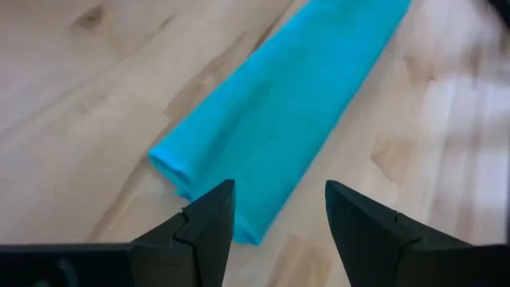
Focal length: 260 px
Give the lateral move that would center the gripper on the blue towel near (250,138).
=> 1.4 cm to the left
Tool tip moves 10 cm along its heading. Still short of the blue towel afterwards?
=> No
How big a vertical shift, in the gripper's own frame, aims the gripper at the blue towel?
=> 0.7 cm up
